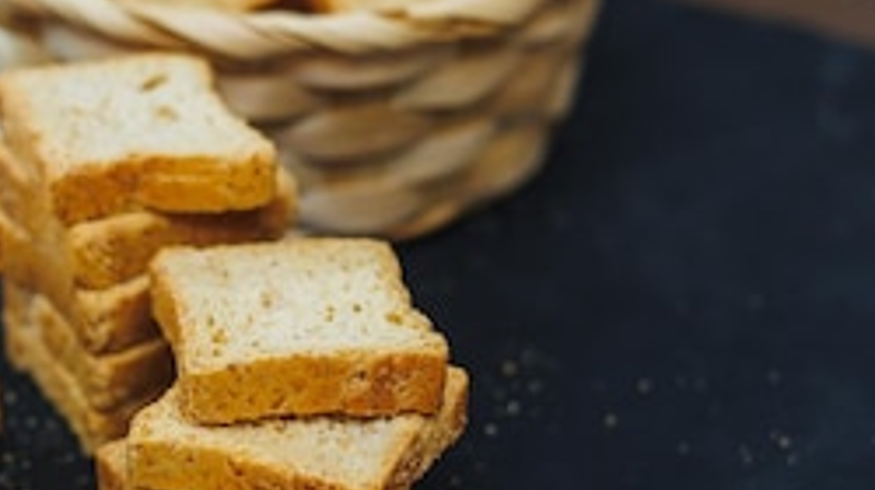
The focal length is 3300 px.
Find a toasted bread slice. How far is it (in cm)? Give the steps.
Location: (299, 463)
Opposite edges: (131, 463), (460, 435)
Span in pixels = √((460 - 131)² + (463 - 435)²) = 330 px
True span ≈ 4.7 cm
Depth = focal length · true span / span in pixels = 3300 · 4.7 / 330 = 47.0 cm
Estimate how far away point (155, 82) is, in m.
0.531
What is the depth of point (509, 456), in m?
0.525
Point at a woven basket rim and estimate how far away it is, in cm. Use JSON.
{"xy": [180, 19], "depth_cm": 54.4}
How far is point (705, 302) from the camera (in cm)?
56.6
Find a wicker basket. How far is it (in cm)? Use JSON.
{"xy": [285, 68], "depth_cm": 55.0}
